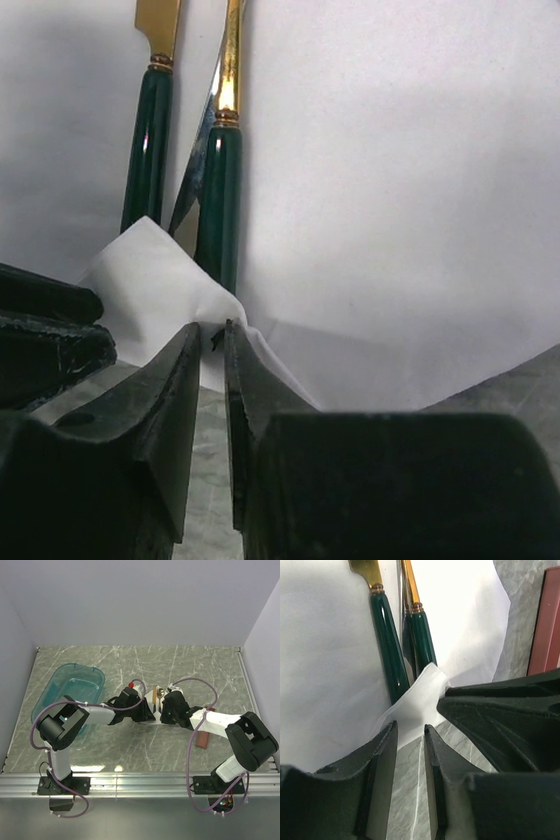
**Question:** How far sideways must you move the gripper to be aligned with the flimsy paper napkin at <405, 175>? Report lengths in inches. Round it. Use a full sentence.
**Answer:** Centering the tool tip on the flimsy paper napkin at <405, 175> calls for a sideways translation of 2 in right.

**Question:** Approach-axis distance from fingertips to the flimsy paper napkin at <405, 175>, please. Report lengths in inches. Round it. Use a full sentence.
**Answer:** Ignoring sideways offset, the flimsy paper napkin at <405, 175> is ahead of the fingertips along the gripper's axis by 1 in.

